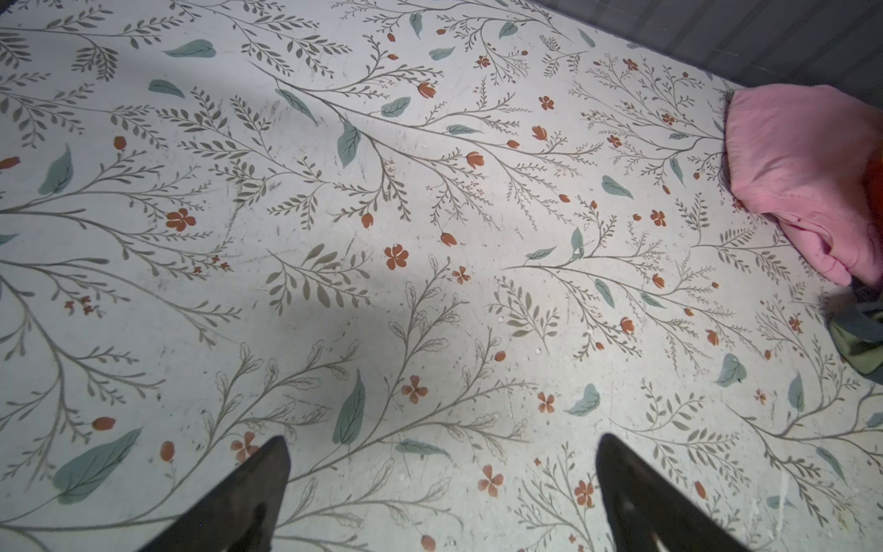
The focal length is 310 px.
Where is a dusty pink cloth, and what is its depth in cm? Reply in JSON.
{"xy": [805, 136], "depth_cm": 31.1}
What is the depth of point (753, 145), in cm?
31.7
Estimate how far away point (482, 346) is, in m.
0.198
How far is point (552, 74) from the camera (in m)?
0.313
